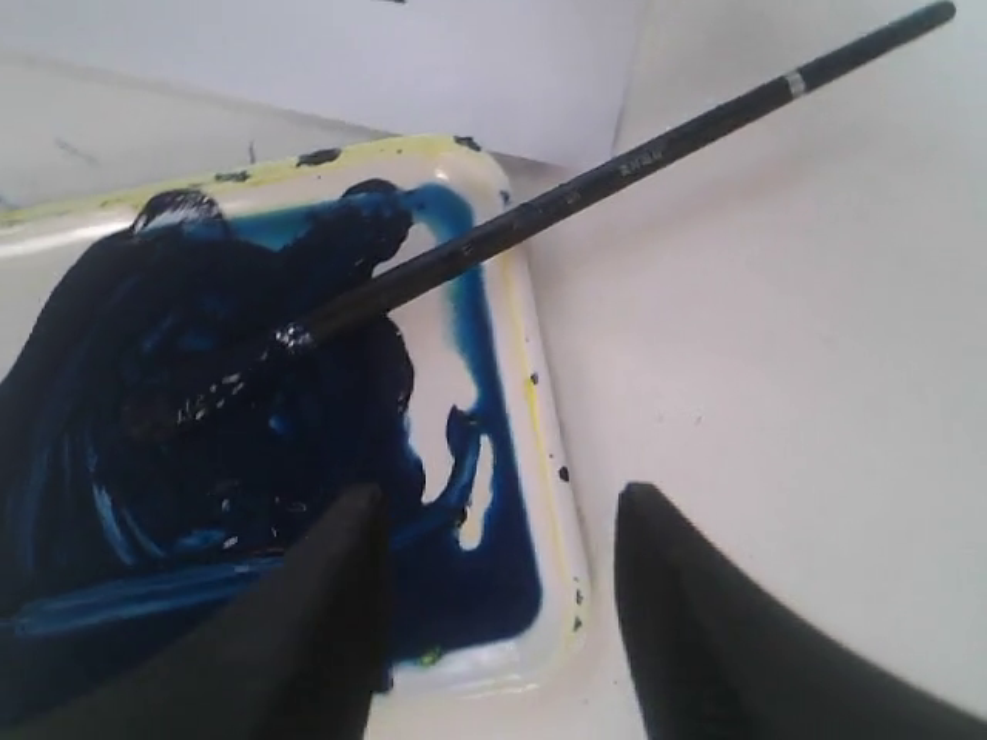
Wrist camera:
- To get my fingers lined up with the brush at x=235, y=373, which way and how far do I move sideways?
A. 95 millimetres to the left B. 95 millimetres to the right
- A.
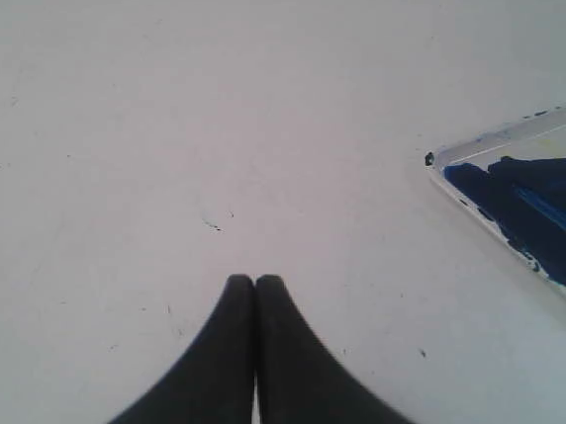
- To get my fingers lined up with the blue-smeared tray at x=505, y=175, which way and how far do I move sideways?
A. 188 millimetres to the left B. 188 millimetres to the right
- B.
